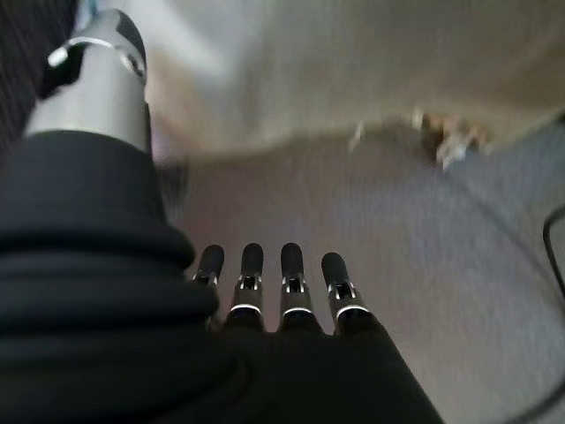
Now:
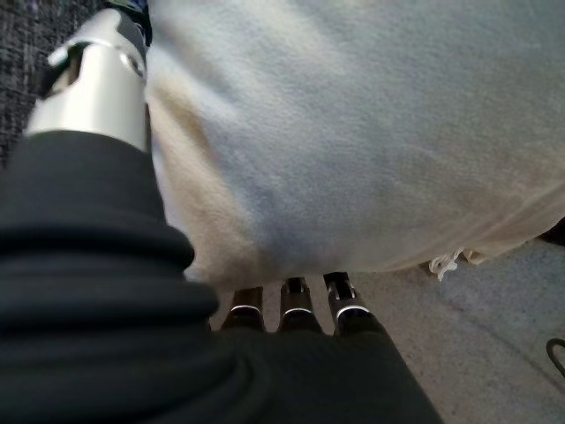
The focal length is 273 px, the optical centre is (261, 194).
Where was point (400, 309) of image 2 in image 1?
[399, 194]
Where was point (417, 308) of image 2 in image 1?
[416, 193]
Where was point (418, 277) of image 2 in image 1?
[423, 162]
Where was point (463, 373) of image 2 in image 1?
[447, 248]
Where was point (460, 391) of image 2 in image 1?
[440, 263]
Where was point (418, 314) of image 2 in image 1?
[415, 199]
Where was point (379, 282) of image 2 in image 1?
[384, 169]
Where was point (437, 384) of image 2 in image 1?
[420, 257]
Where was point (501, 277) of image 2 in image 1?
[511, 163]
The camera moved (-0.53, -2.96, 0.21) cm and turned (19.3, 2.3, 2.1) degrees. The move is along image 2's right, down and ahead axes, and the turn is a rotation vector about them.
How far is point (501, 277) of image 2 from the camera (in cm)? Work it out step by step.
In image 1: (511, 163)
Lens distortion: too large to triangulate
Estimated depth ≈ 30.1 cm
